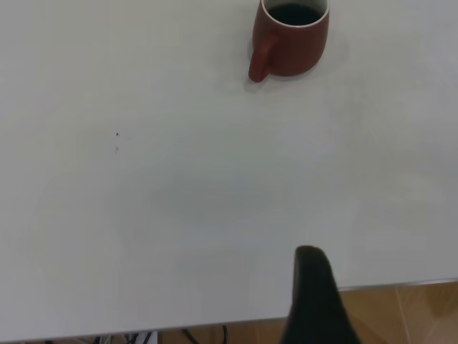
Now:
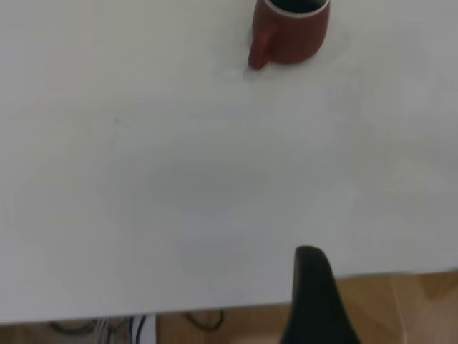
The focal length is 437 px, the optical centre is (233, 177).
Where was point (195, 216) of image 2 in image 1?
[195, 229]
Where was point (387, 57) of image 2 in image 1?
[388, 69]
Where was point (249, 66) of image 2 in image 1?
[249, 78]
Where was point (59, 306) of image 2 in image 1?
[55, 323]
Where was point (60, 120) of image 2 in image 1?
[59, 134]
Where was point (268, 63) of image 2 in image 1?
[269, 75]
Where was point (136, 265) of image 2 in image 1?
[135, 280]
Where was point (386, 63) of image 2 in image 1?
[387, 74]
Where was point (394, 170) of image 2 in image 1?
[398, 181]
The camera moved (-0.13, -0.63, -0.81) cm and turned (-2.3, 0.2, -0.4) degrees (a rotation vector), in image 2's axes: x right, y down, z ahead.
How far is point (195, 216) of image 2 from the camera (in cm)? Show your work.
Match in image 1: (195, 229)
Lens distortion: small
Corrected for the turn = (195, 229) rotated by (2.3, -0.2, 0.4) degrees = (193, 211)
Shift in y = 211 - 216 = -5 px, too small to triangulate
Estimated depth ≈ 49.9 cm
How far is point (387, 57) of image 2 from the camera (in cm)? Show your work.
Match in image 1: (388, 69)
Lens distortion: small
Corrected for the turn = (388, 69) rotated by (2.3, -0.2, 0.4) degrees = (389, 51)
Shift in y = 51 - 57 = -6 px, too small to triangulate
Estimated depth ≈ 58.3 cm
